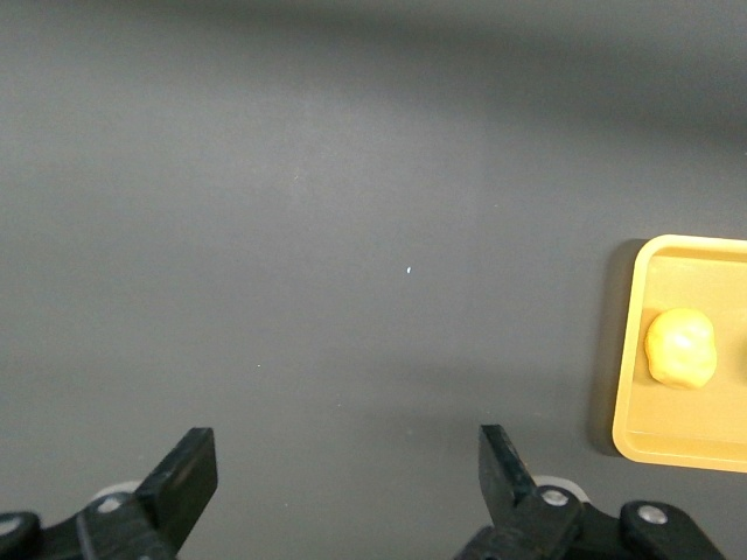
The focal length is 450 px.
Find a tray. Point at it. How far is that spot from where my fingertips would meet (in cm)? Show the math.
Where the fingertips would meet: pixel (348, 455), depth ≈ 16.4 cm
Tray: pixel (665, 425), depth ≈ 53.7 cm
Forward = object depth - fingertip depth = 53.7 - 16.4 = 37.3 cm
Right of the fingertips ≈ 35.6 cm
Down from the fingertips ≈ 10.6 cm
Distance = √(forward² + right² + down²) = √(37.3² + 35.6² + 10.6²) = 52.6 cm
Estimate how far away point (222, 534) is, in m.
0.578
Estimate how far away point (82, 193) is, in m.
0.551
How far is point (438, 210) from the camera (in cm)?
53.4
